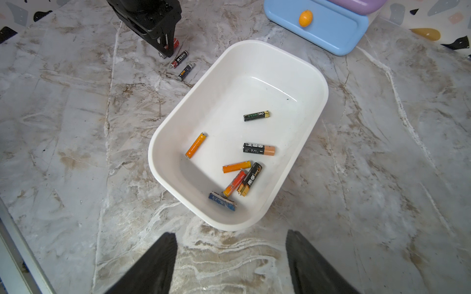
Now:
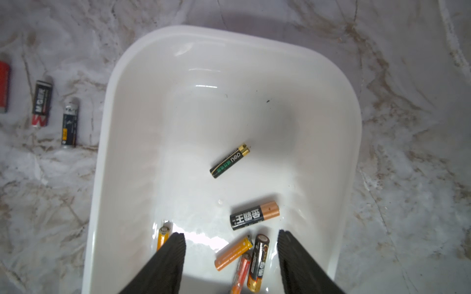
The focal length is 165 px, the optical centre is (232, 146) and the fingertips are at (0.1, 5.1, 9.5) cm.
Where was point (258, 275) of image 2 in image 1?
[247, 183]
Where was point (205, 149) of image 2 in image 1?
[244, 107]
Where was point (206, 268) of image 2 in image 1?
[214, 170]
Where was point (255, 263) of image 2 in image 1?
[249, 175]
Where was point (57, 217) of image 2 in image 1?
[150, 107]
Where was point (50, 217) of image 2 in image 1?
[147, 105]
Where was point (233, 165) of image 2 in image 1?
[257, 119]
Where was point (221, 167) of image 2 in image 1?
[250, 115]
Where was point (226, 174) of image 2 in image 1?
[252, 122]
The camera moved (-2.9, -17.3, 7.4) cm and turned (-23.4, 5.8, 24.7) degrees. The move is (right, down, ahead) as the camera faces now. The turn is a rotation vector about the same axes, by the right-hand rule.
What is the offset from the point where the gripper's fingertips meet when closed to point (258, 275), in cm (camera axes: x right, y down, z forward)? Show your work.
Match in image 1: (247, 183)
Lens distortion: small
With the camera's turn undone = (247, 183) rotated by (23.4, -5.8, -24.7) degrees = (230, 111)
Parallax in y = 111 - 275 = -164 px
Pixels from centre = 111 - 146 = -35 px
Depth = (focal length * move down - pixels from centre * move ahead) / parallax = (165 * (-17.3) - (-35) * 7.4) / (-164) = (-2854.5 - (-259)) / (-164) = -2595.5 / (-164) = 15.8 cm
Right of the camera ~ 2.5 cm
Down from the camera ~ 11.6 cm
From the fingertips = (right, down, depth) - fingertips = (2.5, 11.6, 15.8) - (0.1, 5.1, 9.5) = (2.4, 6.5, 6.3) cm
Would closing now pinch that exact spot? no
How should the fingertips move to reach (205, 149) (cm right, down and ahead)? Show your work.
Match in image 1: (244, 107)
Lens distortion: small
With the camera's turn undone = (244, 107) rotated by (23.4, -5.8, -24.7) degrees = (191, 27)
Parallax in y = 27 - 149 = -122 px
Pixels from centre = 27 - 146 = -119 px
Depth = (focal length * move down - pixels from centre * move ahead) / parallax = (165 * (-17.3) - (-119) * 7.4) / (-122) = (-2854.5 - (-880.6)) / (-122) = -1973.9 / (-122) = 16.2 cm
Right of the camera = (x - centre x) * depth / focal length = (205 - 232) * 16.2 / 165 = -2.7 cm
Down from the camera = (y - centre y) * depth / focal length = (149 - 146) * 16.2 / 165 = 0.3 cm
From the fingertips = (right, down, depth) - fingertips = (-2.7, 0.3, 16.2) - (0.1, 5.1, 9.5) = (-2.8, -4.8, 6.7) cm
Would closing now pinch that exact spot? no
